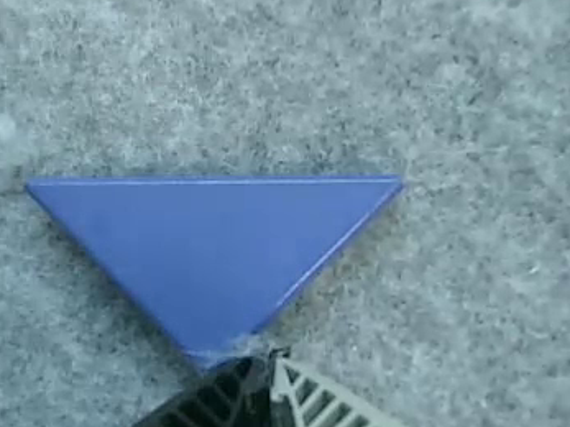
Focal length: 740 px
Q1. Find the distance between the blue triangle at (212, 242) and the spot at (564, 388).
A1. The blue triangle at (212, 242) and the spot at (564, 388) are 6.3cm apart.

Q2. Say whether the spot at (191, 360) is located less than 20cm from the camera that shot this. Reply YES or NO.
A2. YES

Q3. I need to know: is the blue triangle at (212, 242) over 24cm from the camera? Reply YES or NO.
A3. NO

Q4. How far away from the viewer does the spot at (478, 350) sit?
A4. The camera is separated from the spot at (478, 350) by 12.3cm.

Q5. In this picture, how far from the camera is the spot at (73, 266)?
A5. Looking through the camera, the spot at (73, 266) is about 12.9cm away.

